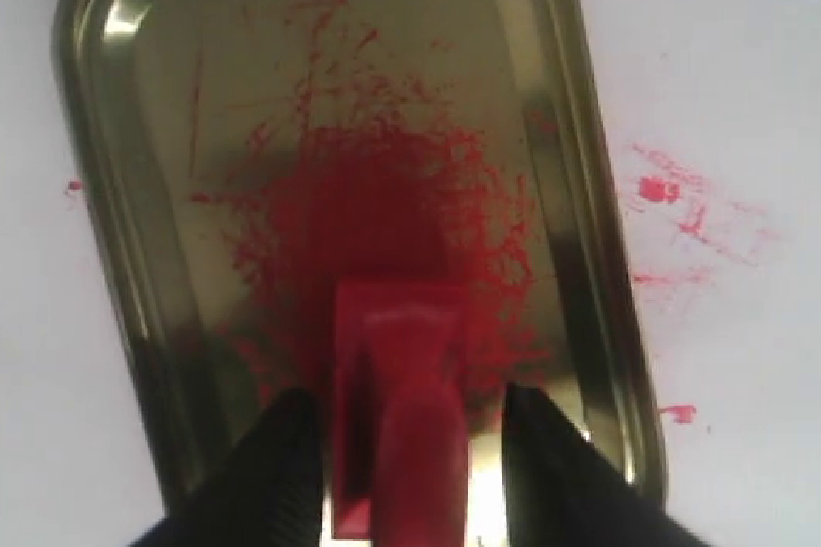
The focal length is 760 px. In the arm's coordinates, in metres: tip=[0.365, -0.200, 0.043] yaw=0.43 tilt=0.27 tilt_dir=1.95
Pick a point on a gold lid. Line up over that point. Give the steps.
Gold lid: at (240, 28)
Going straight down, the gripper lands at: (410, 443)
Gap right in the picture ≈ -0.030 m
Gap up in the picture ≈ 0.067 m
Picture right, in the arm's axes = (cos(yaw), sin(yaw)) = (cos(0.43), sin(0.43)) = (0.909, 0.417)
Picture up, in the arm's axes = (-sin(yaw), cos(yaw)) = (-0.417, 0.909)
Move = gap right · picture right + gap up · picture up = -0.030 · (0.909, 0.417) + 0.067 · (-0.417, 0.909) = (-0.055, 0.048) m
Goal = tip + move = (0.365, -0.200) + (-0.055, 0.048) = (0.310, -0.152) m
Length of the move = √((-0.055)² + 0.048²) = 0.073 m
Lined up before moving (within 0.02 m)? 0.073 ≥ 0.02, so no
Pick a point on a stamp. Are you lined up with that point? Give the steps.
Stamp: at (402, 445)
Going straight down, the gripper lands at: (410, 443)
Gap right in the picture ≈ -0.002 m
Gap up in the picture ≈ 0.008 m
Picture right, in the arm's axes = (cos(yaw), sin(yaw)) = (cos(0.43), sin(0.43)) = (0.909, 0.417)
Picture up, in the arm's axes = (-sin(yaw), cos(yaw)) = (-0.417, 0.909)
Move = gap right · picture right + gap up · picture up = -0.002 · (0.909, 0.417) + 0.008 · (-0.417, 0.909) = (-0.005, 0.006) m
Goal = tip + move = (0.365, -0.200) + (-0.005, 0.006) = (0.360, -0.194) m
Length of the move = √((-0.005)² + 0.006²) = 0.008 m
Lined up (within 0.02 m)? 0.008 < 0.02, so yes
